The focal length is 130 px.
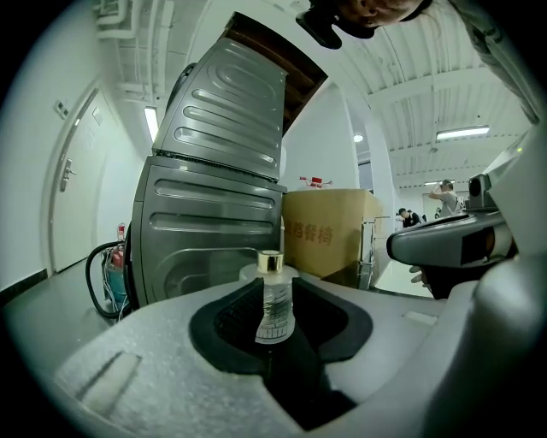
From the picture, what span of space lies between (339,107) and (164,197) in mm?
1689

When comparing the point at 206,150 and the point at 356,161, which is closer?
the point at 206,150

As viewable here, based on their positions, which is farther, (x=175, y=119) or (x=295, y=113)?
(x=295, y=113)

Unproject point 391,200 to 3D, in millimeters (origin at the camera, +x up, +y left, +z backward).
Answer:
(195, -1458, -1304)

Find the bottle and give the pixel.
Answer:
(276,307)

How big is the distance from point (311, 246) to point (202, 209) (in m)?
0.52

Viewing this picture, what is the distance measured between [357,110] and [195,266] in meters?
2.35

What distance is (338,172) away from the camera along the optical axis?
109.5 centimetres

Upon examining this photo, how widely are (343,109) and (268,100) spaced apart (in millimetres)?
1088

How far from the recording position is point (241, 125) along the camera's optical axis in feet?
1.36

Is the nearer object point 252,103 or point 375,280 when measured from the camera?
point 375,280

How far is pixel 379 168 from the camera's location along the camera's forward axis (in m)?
1.41

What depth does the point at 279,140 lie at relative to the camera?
1.738 ft

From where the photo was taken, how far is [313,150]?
1.31 m

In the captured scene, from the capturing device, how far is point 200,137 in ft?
1.08

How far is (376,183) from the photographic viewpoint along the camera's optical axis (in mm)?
1459

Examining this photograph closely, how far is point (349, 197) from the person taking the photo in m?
0.52

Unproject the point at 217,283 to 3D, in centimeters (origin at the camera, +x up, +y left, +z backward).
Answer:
(-21.7, 18.7, -36.5)
